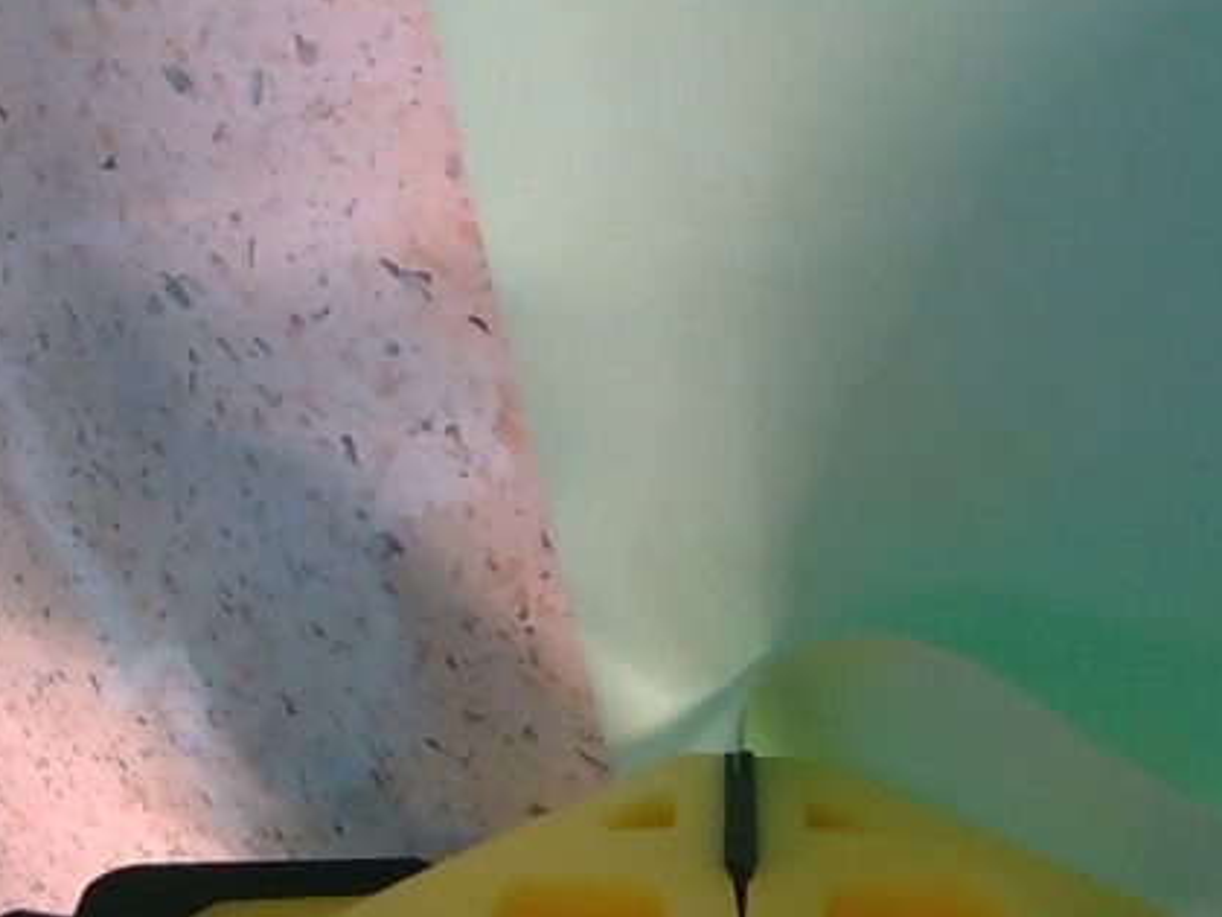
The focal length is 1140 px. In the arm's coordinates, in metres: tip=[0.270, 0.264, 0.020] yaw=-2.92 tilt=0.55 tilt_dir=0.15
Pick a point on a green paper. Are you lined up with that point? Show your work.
Green paper: at (1063, 149)
Spot straight below the gripper: (815, 733)
Gap right in the image ≈ 0.017 m
Gap up in the image ≈ 0.054 m
Image right, in the arm's axes = (cos(yaw), sin(yaw)) = (cos(-2.92), sin(-2.92)) = (-0.976, -0.220)
Image up, in the arm's axes = (-sin(yaw), cos(yaw)) = (0.220, -0.976)
Move = gap right · image right + gap up · image up = 0.017 · (-0.976, -0.220) + 0.054 · (0.220, -0.976) = (-0.005, -0.056) m
New position = tip + move = (0.270, 0.264) + (-0.005, -0.056) = (0.265, 0.208) m
Distance to move = √((-0.005)² + (-0.056)²) = 0.056 m
Lined up (within 0.02 m)? 0.056 ≥ 0.02, so no
